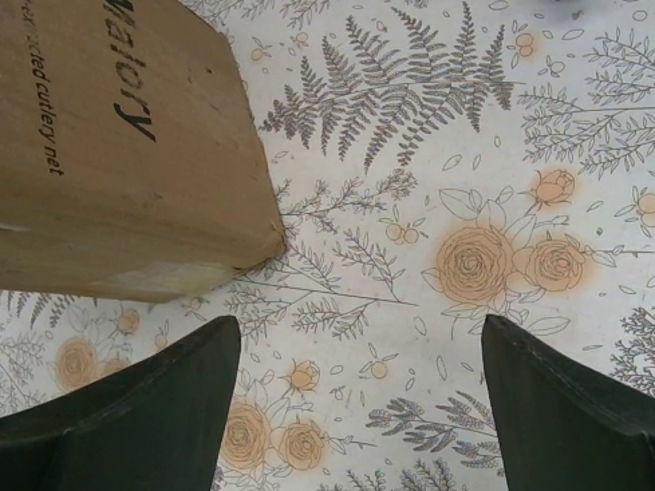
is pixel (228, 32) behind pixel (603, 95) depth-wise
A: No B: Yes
B: Yes
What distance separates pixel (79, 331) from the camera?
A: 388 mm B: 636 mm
A: 388 mm
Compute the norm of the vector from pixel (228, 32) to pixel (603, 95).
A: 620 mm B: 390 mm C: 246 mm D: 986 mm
C: 246 mm
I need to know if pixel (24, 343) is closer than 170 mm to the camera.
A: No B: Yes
A: No
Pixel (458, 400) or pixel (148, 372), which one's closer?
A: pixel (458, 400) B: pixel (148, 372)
B: pixel (148, 372)
